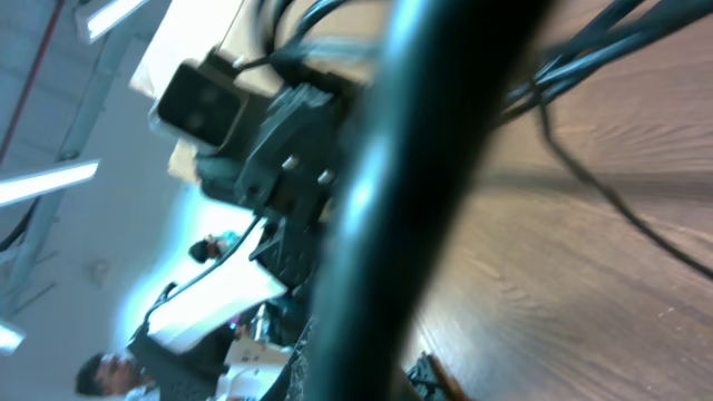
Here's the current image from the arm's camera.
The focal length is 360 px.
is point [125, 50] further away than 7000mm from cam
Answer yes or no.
No.
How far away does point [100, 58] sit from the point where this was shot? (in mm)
3292
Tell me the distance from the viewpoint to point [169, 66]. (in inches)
36.1
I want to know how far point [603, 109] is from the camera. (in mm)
567
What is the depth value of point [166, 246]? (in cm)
367.9
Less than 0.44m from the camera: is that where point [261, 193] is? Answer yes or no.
Yes.
